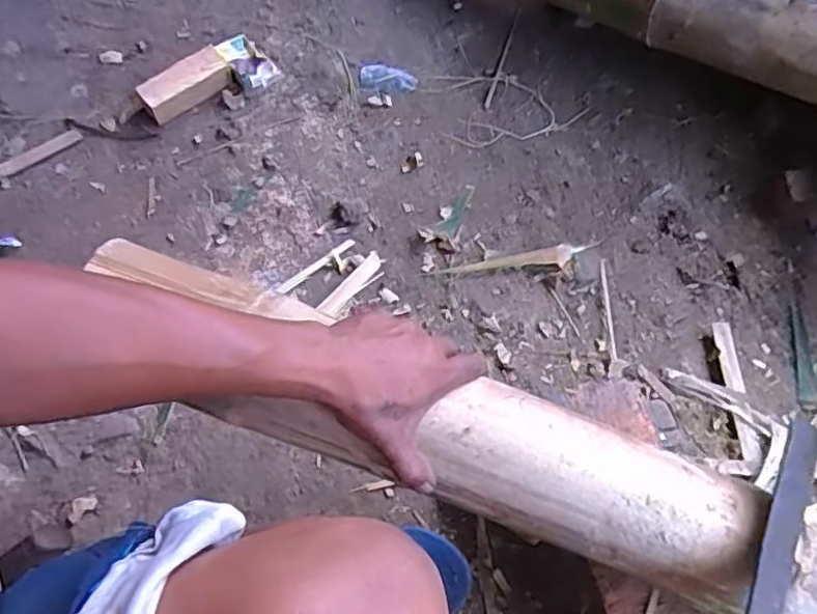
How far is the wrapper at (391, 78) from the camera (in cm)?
95.5
